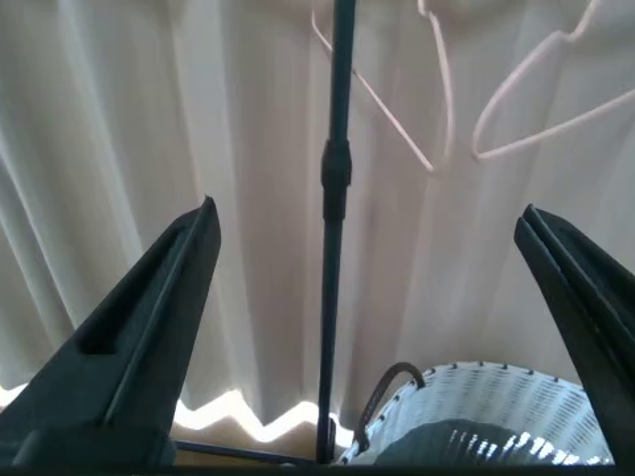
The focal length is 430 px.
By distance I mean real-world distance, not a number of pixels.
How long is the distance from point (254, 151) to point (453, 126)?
0.289 meters

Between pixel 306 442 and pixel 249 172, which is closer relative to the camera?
pixel 249 172

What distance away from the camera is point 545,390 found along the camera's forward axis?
27.07 inches

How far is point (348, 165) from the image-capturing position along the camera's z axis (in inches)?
17.15

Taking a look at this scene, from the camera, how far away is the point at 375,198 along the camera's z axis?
0.666 m

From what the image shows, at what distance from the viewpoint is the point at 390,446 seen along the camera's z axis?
70.0 centimetres

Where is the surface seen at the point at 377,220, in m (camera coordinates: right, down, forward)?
(0.099, -0.029, 0.686)

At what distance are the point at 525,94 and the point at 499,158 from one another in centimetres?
9.4

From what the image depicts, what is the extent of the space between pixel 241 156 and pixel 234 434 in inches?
28.60

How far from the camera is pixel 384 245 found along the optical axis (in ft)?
2.338

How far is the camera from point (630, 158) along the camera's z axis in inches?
23.04

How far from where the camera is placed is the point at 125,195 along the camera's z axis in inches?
27.67

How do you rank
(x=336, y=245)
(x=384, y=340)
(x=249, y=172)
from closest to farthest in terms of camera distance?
(x=336, y=245) → (x=249, y=172) → (x=384, y=340)

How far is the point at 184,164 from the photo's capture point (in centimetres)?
68.4

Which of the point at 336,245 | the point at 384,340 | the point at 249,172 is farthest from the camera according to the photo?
the point at 384,340

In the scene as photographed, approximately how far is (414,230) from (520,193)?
171 millimetres

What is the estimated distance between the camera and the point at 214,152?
25.30 inches

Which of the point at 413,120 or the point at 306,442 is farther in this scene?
the point at 306,442

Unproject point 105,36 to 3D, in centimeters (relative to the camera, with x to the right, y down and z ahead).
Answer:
(-27.9, -26.7, 57.4)

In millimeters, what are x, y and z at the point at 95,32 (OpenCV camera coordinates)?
(-288, -269, 568)

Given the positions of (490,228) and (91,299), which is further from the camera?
(91,299)

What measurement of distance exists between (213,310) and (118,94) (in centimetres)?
43.4

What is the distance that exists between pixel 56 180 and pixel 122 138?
0.547 feet
